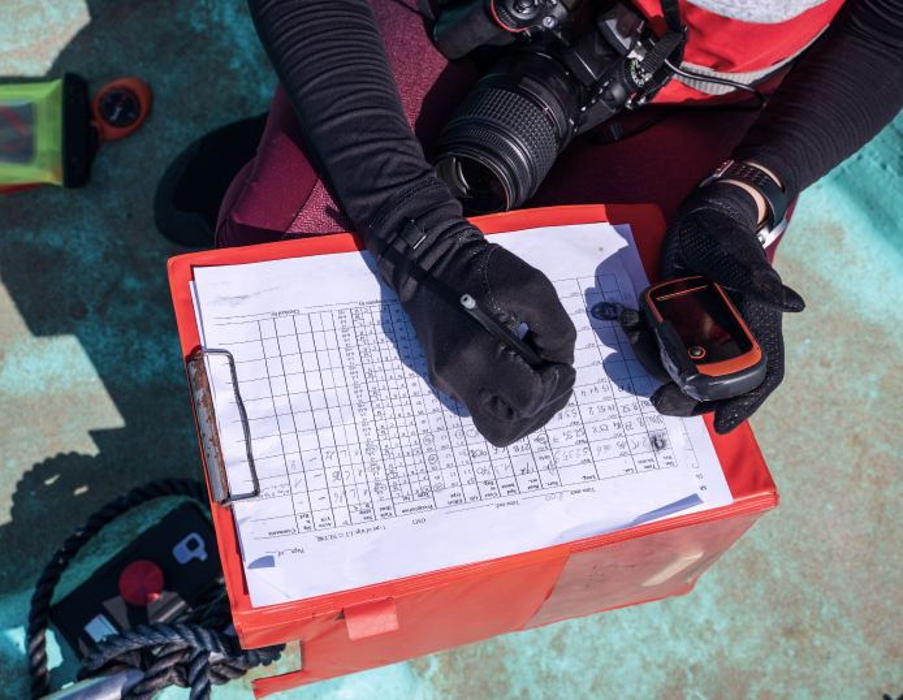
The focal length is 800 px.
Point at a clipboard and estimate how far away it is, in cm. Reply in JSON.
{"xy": [496, 579], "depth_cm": 45.2}
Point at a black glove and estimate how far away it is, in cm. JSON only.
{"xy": [458, 335], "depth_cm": 44.7}
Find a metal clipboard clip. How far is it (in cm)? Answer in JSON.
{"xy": [211, 431], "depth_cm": 43.7}
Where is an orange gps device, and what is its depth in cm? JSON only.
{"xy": [703, 338], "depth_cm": 45.8}
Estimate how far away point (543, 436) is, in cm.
46.5
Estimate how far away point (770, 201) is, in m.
0.519
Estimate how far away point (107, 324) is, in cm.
70.7
